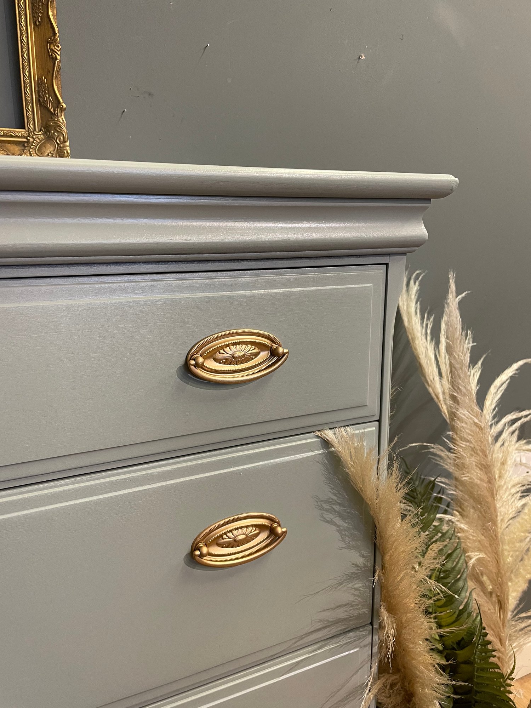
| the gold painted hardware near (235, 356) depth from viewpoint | 64.8 cm |
